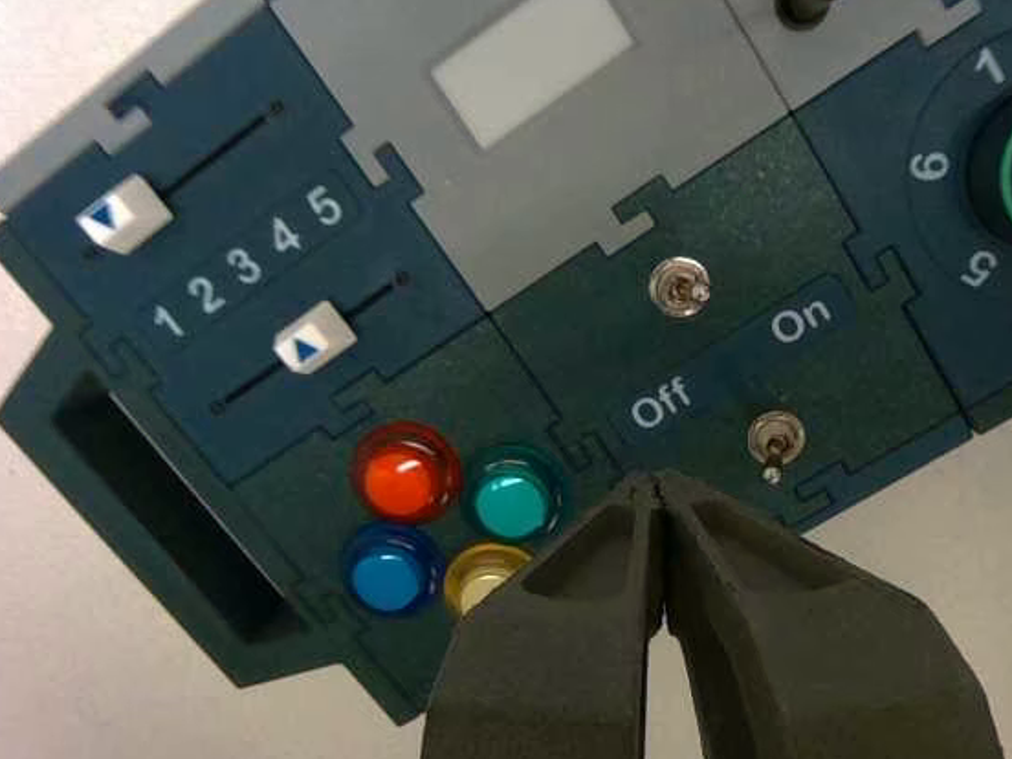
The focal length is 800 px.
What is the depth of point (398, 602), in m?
0.24
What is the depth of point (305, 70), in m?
0.21
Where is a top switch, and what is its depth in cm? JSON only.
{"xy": [123, 217], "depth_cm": 19.9}
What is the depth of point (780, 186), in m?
0.21
